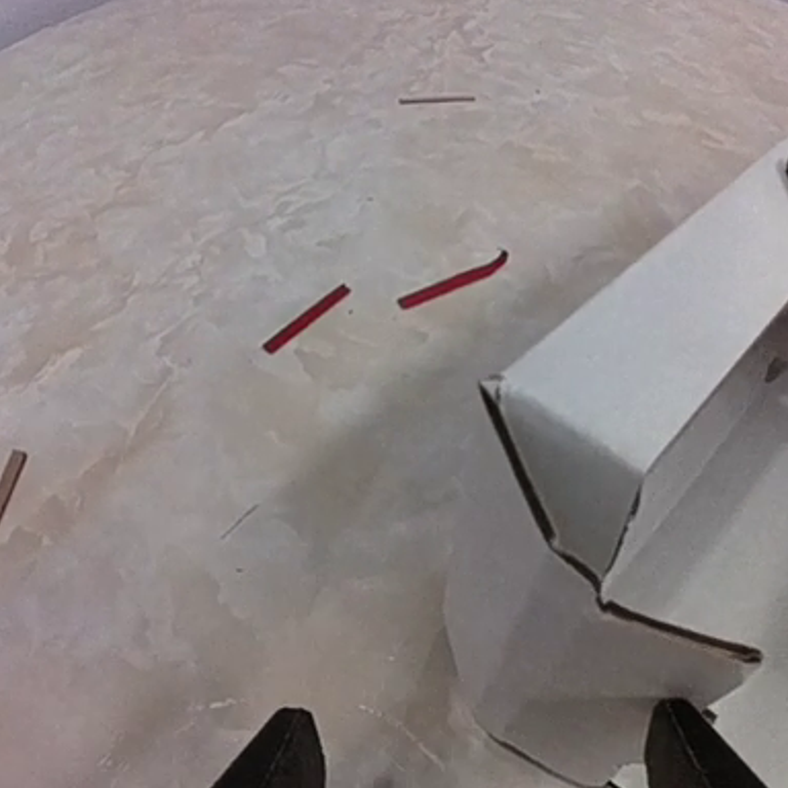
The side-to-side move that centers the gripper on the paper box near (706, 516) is sixty-one millimetres right.
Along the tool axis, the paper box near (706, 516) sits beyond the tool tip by eighty-six millimetres.
